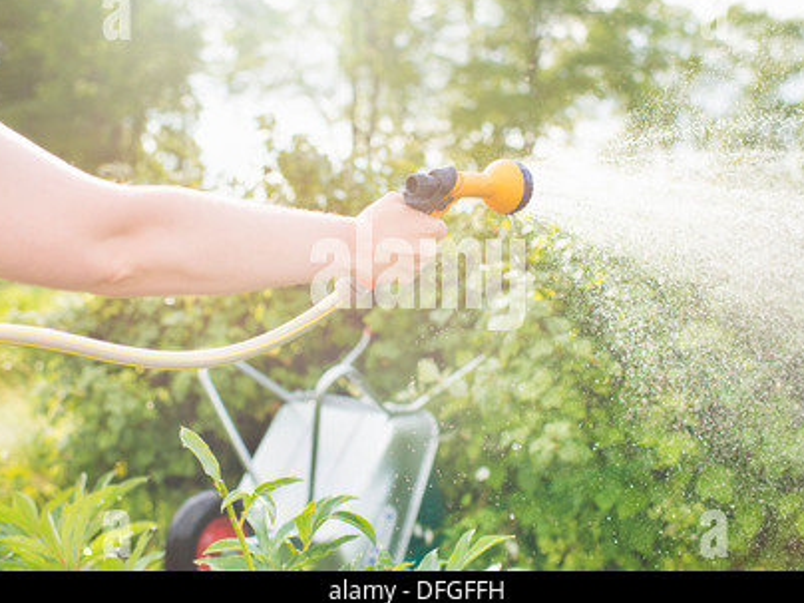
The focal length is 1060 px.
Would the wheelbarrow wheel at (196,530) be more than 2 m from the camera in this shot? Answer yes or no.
yes

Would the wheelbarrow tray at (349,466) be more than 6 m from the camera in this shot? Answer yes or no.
no

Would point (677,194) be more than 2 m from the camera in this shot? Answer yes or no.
yes

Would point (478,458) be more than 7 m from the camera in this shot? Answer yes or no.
no

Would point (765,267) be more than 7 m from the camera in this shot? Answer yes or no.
no

